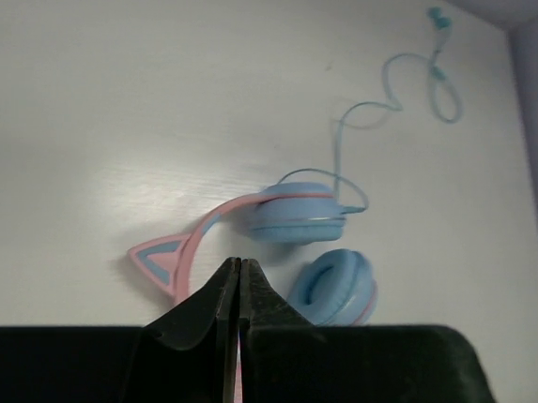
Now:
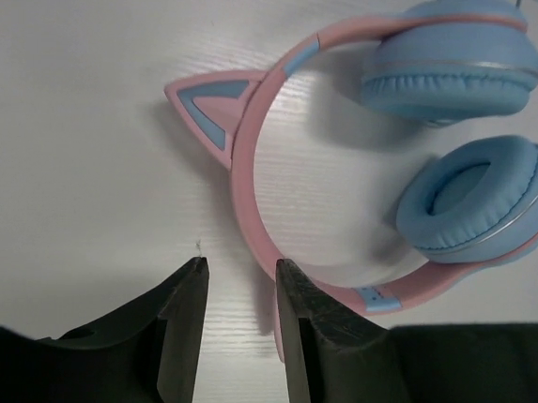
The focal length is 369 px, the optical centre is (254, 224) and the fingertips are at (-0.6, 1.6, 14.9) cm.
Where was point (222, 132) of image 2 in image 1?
[167, 273]
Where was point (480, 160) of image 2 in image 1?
[329, 265]
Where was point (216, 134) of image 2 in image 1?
[163, 275]
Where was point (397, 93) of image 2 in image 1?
[270, 236]
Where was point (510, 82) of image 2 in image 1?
[328, 226]
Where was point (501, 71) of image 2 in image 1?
[322, 221]
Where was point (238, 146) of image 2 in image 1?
[179, 280]
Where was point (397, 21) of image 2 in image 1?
[262, 197]
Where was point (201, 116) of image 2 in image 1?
[152, 265]
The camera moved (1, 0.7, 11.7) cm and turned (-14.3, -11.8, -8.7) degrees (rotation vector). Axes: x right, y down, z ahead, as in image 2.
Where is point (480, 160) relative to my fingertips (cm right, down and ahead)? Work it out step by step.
Same point in image 1: (329, 265)
Lens distortion: small
Without the rotation = (329, 265) rotated by (14.3, 11.8, 8.7) degrees = (412, 190)
Disparity in x = 412 − 480 = -68 px
Pixels from centre = 412 − 254 = 158 px
Depth = (focal length × move right − pixels from centre × move ahead) ÷ disparity = (369 × 1 − 158 × 11.7) ÷ (-68) = (369 − 1848.6) ÷ (-68) = -1479.6 ÷ (-68) = 21.8 cm
Right of the camera = (x − centre x) × depth ÷ focal length = (480 − 254) × 21.8 ÷ 369 = 13.4 cm
Down from the camera = (y − centre y) × depth ÷ focal length = (160 − 224) × 21.8 ÷ 369 = -3.8 cm
Offset = (right, down, depth) − fingertips = (13.4, -3.8, 21.8) − (-0.6, 1.6, 14.9) = (14.0, -5.4, 6.9) cm
Would closing now pinch that exact spot? no
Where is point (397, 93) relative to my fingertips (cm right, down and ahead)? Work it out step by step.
Same point in image 1: (270, 236)
Lens distortion: small
Without the rotation = (270, 236) rotated by (14.3, 11.8, 8.7) degrees = (354, 150)
Disparity in y = 150 − 93 = 57 px
Pixels from centre = 150 − 224 = -74 px
Depth = (focal length × move down − pixels from centre × move ahead) ÷ disparity = (369 × 0.7 − (-74) × 11.7) ÷ 57 = (258.3 − (-865.8)) ÷ 57 = 1124.1 ÷ 57 = 19.7 cm
Right of the camera ≈ 7.7 cm
Down from the camera ≈ -7.1 cm
Offset = (right, down, depth) − fingertips = (7.7, -7.1, 19.7) − (-0.6, 1.6, 14.9) = (8.3, -8.7, 4.8) cm
Would closing now pinch that exact spot? no
